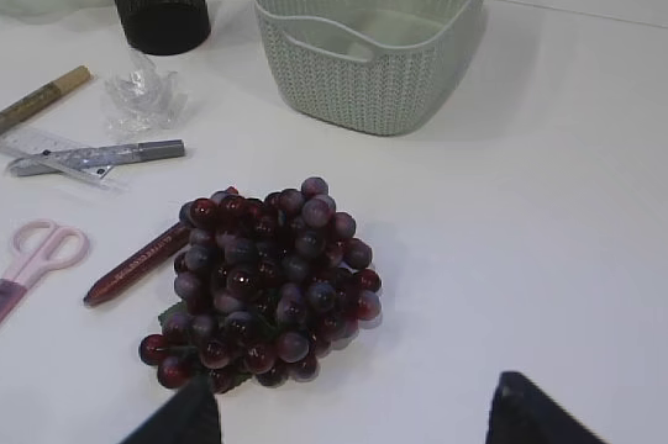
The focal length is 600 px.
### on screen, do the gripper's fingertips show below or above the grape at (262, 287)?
In the picture, the gripper's fingertips are below the grape at (262, 287).

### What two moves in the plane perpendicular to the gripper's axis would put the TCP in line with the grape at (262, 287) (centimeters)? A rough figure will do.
Move the gripper 5 centimeters left and 8 centimeters down.

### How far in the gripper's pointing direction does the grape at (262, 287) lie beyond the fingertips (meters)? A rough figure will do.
Around 0.21 meters forward.

